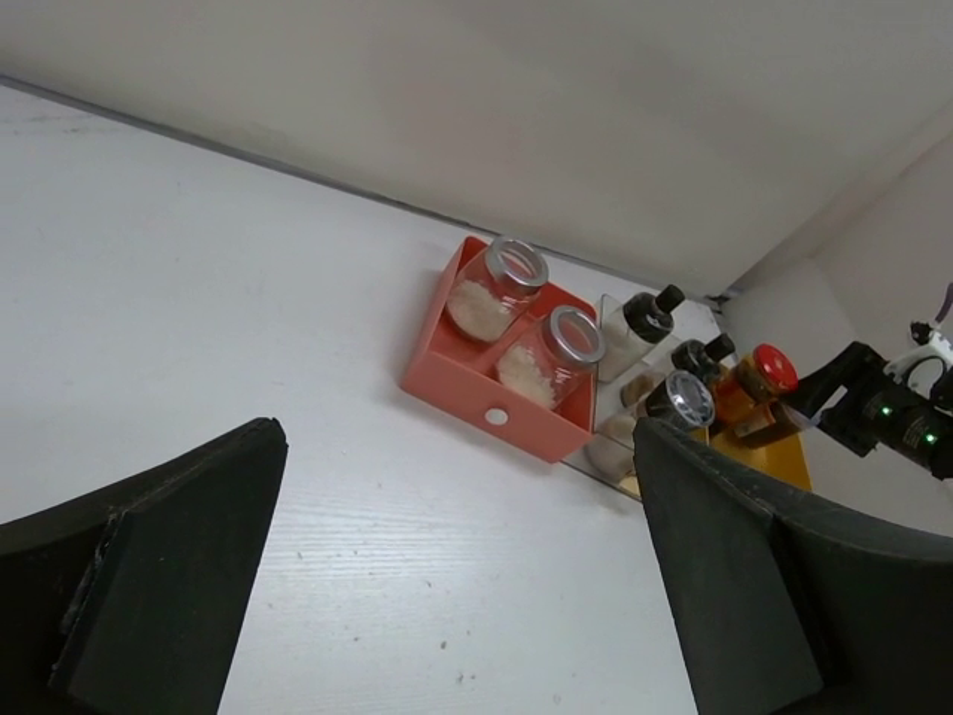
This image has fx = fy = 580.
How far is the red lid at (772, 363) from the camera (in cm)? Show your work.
Real size ≈ 6.3 cm
Edges: (758, 345), (793, 389)
Apparent size = sqrt((793 - 758)^2 + (389 - 345)^2) = 56 px
Depth = focal length * real size / apparent size = 580 * 6.3 / 56 = 65.2 cm
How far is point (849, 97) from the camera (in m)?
0.710
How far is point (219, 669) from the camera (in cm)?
11.2
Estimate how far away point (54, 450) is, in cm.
38.3
